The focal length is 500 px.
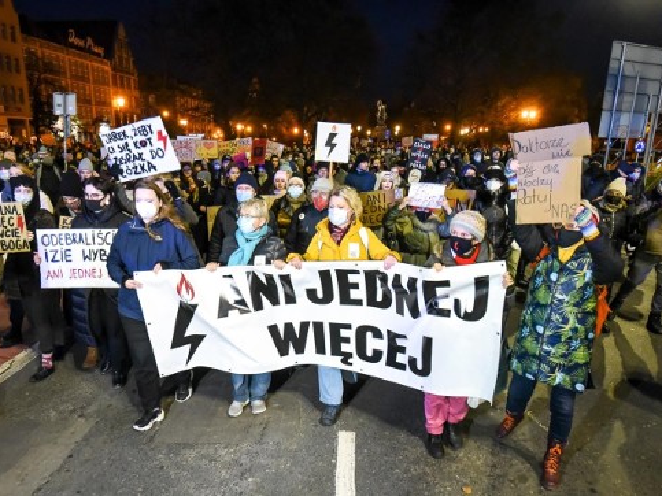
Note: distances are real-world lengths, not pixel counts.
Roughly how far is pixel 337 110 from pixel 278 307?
40.8m

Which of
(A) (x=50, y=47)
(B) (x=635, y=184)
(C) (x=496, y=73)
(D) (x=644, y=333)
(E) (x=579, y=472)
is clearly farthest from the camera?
(A) (x=50, y=47)

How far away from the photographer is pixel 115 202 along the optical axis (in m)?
4.76

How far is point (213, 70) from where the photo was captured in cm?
3394

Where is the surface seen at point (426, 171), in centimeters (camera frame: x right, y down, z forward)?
(263, -210, 1409)

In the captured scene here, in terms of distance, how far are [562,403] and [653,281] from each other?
6.15 meters

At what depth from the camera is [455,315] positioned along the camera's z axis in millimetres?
3549

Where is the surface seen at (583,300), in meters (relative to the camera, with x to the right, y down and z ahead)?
(1.60, 0.34, 3.31)

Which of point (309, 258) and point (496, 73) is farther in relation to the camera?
point (496, 73)

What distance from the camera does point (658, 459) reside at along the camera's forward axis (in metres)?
3.83

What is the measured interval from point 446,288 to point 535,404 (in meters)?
1.81

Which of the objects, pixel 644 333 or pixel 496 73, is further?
pixel 496 73

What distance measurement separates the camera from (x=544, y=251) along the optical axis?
369 cm

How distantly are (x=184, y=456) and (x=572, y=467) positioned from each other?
2.82 meters

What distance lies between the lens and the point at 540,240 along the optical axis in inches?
150

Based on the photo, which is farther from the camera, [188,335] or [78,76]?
[78,76]

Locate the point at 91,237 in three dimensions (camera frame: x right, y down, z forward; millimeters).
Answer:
(-2215, -95, 4522)

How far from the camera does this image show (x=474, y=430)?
4123 mm

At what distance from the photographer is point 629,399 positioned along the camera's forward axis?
15.3 ft

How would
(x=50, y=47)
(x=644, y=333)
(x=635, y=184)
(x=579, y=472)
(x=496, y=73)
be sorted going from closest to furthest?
(x=579, y=472), (x=644, y=333), (x=635, y=184), (x=496, y=73), (x=50, y=47)

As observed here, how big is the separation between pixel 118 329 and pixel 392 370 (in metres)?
2.64

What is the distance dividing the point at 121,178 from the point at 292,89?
33.1 metres

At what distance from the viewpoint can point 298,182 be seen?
21.2 ft
